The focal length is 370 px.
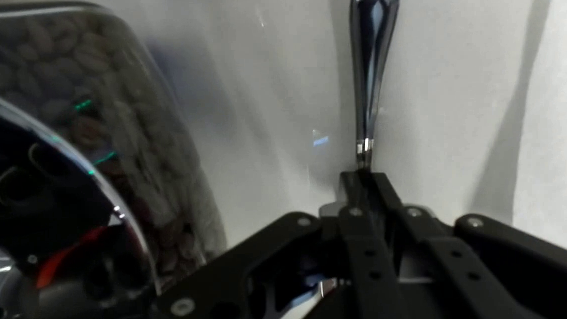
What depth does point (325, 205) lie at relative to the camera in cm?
17.2

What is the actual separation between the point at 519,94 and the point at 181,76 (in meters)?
0.155

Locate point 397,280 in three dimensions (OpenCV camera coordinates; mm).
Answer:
(27, 29, 86)

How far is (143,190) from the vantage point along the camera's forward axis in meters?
0.118

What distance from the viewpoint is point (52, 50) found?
0.110m

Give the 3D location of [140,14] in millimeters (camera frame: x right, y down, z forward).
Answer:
(-71, -72, 185)

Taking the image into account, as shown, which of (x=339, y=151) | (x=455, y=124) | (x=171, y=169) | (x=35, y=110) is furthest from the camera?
(x=339, y=151)

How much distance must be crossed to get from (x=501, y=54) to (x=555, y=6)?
23 millimetres

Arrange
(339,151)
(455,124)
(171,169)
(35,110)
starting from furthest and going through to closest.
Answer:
(339,151), (455,124), (171,169), (35,110)

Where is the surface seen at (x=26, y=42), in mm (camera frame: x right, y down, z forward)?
(-72, -33, 106)

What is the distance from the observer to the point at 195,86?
0.620ft

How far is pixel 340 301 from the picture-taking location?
86 mm

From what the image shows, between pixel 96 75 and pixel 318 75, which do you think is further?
pixel 318 75

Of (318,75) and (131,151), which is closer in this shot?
(131,151)

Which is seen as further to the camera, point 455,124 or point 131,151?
point 455,124

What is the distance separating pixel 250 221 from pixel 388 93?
10.2 centimetres

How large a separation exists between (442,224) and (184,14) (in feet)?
0.485

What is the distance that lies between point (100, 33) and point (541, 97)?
16.5 cm

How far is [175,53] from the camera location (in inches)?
7.32

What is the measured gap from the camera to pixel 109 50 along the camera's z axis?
0.123 meters

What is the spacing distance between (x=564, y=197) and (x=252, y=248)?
0.137 meters

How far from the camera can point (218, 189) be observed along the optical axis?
206mm

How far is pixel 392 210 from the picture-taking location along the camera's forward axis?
129mm
